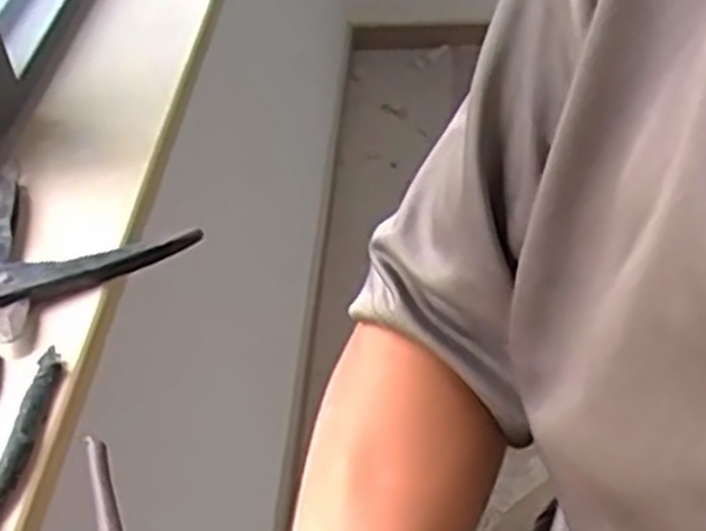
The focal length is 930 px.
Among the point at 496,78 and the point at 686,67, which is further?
the point at 496,78

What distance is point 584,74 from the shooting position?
0.270 metres

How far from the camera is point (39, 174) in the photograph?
0.736 metres

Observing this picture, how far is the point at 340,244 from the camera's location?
2212 millimetres

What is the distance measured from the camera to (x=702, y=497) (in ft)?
0.757

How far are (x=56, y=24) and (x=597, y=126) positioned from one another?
706 mm

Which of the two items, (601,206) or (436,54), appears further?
(436,54)

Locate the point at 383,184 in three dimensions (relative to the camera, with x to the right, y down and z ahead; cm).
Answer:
(7.4, -19.9, 230.6)

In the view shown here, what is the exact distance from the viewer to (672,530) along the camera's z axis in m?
0.242

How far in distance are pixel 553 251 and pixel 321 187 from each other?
179.4 cm

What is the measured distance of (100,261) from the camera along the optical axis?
0.638 meters

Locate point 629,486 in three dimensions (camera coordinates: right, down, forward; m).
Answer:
(0.075, 0.060, 0.254)

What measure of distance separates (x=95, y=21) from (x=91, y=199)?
10.25 inches

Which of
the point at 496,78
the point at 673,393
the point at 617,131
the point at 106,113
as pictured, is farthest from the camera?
the point at 106,113

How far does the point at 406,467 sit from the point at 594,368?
0.408 ft

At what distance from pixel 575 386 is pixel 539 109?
0.303ft

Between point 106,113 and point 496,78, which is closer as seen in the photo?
point 496,78

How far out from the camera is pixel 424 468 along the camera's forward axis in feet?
1.236

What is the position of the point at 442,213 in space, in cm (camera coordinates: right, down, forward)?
(3.5, -2.1, 37.0)

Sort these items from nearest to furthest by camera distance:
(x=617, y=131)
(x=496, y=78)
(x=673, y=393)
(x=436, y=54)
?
(x=673, y=393), (x=617, y=131), (x=496, y=78), (x=436, y=54)

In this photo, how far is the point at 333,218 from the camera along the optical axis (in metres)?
2.163

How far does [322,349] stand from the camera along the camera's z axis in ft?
6.447

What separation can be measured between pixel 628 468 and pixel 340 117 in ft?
6.602
